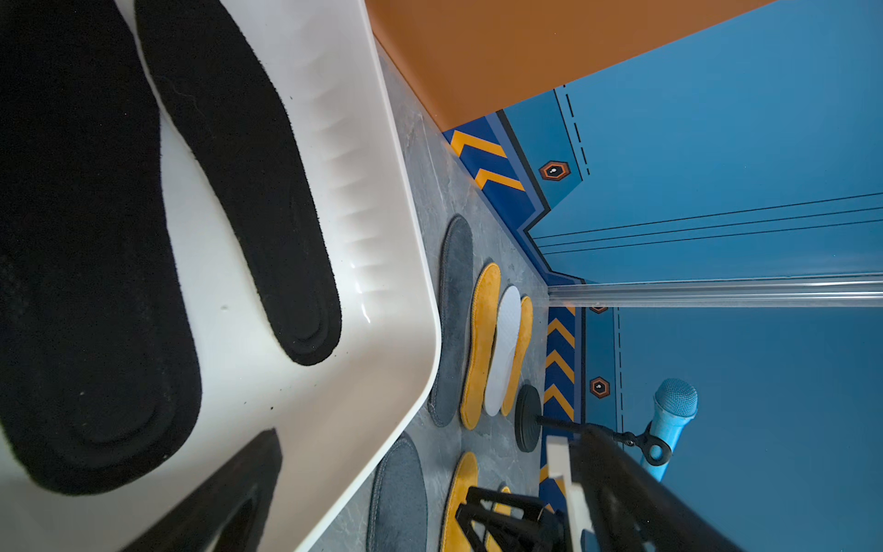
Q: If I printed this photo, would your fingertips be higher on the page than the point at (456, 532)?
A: yes
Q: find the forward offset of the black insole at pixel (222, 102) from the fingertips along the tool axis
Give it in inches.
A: 5.9in
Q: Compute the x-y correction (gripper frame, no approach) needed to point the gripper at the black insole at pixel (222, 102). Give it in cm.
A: 12.9cm to the left, then 8.9cm up
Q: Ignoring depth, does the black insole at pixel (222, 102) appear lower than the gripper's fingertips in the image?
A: no
